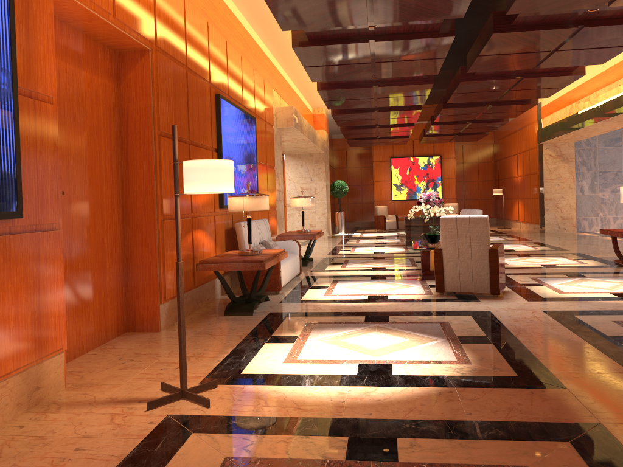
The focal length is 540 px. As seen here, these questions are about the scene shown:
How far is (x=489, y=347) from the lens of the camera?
4.17 m

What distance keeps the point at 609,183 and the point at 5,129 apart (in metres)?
17.0

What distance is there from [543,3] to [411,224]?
26.0 ft

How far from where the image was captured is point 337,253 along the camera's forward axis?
12105 millimetres

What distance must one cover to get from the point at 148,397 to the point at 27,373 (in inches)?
28.1

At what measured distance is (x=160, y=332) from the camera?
16.5 feet

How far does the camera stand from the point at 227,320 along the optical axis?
5474mm

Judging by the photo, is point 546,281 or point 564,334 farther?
point 546,281

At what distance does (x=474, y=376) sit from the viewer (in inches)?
139

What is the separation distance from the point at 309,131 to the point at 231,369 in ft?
33.8

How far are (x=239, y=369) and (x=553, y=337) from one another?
8.39 ft

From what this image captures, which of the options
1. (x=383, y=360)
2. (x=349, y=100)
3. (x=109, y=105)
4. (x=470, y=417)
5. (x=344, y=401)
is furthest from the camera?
(x=349, y=100)

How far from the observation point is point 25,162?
313cm

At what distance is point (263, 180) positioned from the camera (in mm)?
9516

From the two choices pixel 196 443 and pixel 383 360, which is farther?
pixel 383 360

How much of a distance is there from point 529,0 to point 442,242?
2.83m

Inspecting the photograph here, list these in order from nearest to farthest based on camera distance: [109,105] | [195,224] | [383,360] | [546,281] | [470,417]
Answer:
[470,417] → [383,360] → [109,105] → [195,224] → [546,281]

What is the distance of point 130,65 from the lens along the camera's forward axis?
5.03 meters

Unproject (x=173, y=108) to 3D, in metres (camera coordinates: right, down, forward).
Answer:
(-1.39, -1.04, 5.43)

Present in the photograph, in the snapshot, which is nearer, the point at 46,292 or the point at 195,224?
the point at 46,292

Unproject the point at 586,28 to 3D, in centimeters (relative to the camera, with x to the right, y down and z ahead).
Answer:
(352, -235, 691)

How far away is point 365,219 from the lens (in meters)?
23.9

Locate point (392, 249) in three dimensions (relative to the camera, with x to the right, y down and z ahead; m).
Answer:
(1.92, 0.88, 12.87)
